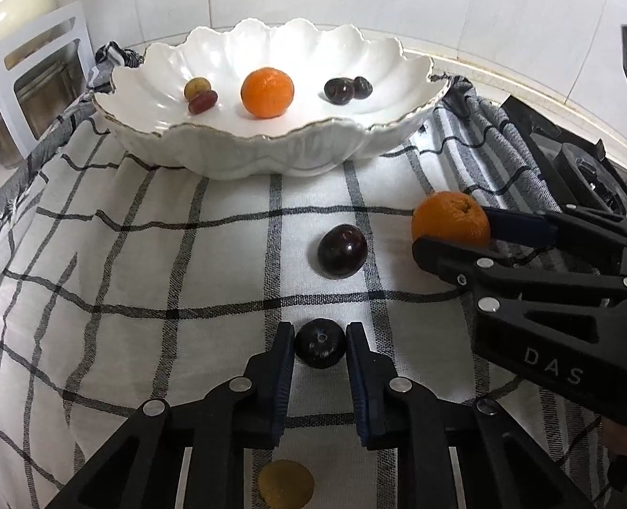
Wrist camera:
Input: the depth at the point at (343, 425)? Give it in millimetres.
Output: Roughly 111 mm from the viewpoint.
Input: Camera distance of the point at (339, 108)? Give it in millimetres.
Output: Somewhere near 242 mm.
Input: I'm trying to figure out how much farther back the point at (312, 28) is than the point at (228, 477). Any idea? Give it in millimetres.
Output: 223 mm more distance.
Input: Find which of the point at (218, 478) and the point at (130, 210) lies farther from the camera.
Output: Looks like the point at (130, 210).
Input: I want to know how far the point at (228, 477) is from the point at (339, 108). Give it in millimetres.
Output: Around 271 mm, point to point.
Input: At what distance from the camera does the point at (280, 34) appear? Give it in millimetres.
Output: It's 270 mm away.
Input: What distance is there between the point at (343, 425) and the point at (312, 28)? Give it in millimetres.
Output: I get 378 mm.
